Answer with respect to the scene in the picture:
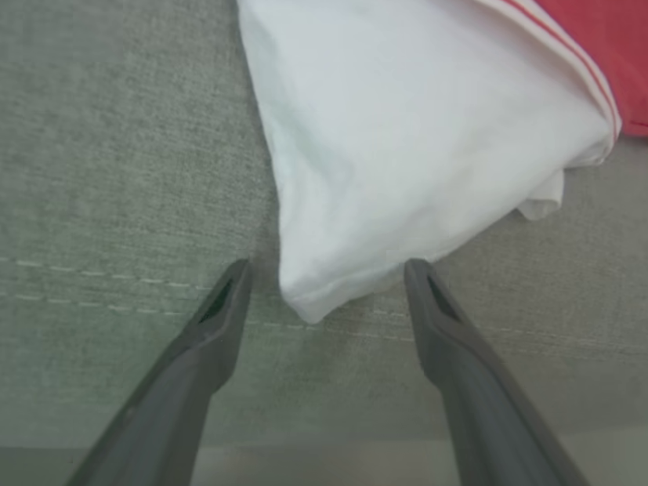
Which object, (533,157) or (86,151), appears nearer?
(86,151)

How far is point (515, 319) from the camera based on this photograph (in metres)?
0.144

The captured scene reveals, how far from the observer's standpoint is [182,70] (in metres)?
0.099

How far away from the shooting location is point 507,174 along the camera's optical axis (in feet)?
0.401

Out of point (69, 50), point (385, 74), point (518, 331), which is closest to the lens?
point (69, 50)

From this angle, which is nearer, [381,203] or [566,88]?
[381,203]

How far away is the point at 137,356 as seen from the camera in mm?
102

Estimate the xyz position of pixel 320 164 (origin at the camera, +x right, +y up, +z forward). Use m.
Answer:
(-0.001, 0.022, 0.105)

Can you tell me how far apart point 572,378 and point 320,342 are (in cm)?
12.4

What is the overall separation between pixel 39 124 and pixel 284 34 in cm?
6.5

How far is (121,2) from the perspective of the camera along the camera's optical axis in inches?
3.73

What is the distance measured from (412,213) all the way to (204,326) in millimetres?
64

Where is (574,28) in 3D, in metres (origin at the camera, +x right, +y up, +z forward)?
(0.100, 0.085, 0.150)

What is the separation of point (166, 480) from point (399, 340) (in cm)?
8.6

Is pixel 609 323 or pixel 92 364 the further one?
pixel 609 323

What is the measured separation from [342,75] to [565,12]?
0.106m

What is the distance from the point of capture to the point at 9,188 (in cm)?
8.5

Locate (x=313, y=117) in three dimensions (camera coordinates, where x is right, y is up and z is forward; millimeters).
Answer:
(-3, 34, 104)

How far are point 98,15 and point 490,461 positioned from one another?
127mm

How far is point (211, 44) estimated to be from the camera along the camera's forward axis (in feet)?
0.337

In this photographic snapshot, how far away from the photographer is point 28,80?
0.281 feet

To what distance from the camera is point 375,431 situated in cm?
13.8

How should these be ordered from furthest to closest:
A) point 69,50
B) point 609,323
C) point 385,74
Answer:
point 609,323, point 385,74, point 69,50
